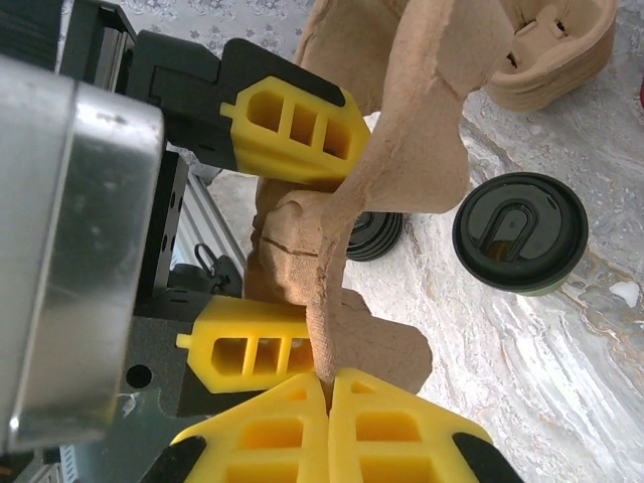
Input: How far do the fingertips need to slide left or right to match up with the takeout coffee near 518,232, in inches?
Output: Approximately 5.3 in to the right.
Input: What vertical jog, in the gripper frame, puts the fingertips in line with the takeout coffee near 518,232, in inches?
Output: Move 1.5 in down.
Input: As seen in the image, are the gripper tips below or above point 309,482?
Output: In the image, the gripper tips are above point 309,482.
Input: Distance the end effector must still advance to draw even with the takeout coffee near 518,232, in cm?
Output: Around 17.8 cm to go.
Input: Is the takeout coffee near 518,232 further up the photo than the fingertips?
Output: Yes.
